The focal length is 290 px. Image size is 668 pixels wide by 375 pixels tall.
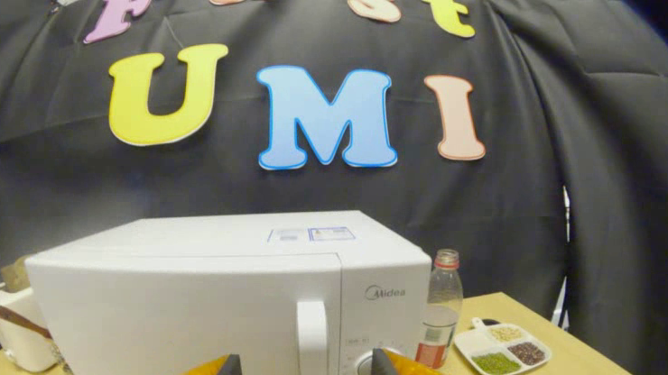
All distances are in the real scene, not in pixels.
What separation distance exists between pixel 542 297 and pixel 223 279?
1166mm

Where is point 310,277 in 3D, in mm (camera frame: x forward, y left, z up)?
(216, 18, -80)

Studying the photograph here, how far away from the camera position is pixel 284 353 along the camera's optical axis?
0.214m

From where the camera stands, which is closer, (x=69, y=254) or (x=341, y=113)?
(x=69, y=254)

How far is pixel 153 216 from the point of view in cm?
63.0

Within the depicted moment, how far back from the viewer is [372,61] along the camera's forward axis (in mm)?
809

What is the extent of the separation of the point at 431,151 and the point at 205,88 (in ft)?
2.177

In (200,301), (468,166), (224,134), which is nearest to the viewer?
(200,301)

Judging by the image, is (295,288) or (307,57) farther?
(307,57)

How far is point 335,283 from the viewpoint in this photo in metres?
0.219

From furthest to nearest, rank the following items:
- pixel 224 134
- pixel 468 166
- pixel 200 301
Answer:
pixel 468 166 → pixel 224 134 → pixel 200 301

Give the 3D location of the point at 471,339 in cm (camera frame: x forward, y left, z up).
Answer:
(43.5, -27.7, -31.4)

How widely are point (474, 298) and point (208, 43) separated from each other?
109.1cm

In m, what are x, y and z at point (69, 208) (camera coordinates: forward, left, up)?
(0.537, 0.711, -0.029)

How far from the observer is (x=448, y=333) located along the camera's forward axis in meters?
0.333

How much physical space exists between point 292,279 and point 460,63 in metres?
1.016

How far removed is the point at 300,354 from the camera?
191 mm

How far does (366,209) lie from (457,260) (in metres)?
0.428

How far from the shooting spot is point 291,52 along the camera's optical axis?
2.494 ft

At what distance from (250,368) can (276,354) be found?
0.035 metres

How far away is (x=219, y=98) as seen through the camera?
703mm

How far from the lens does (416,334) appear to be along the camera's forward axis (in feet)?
0.764

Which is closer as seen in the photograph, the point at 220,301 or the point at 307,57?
the point at 220,301
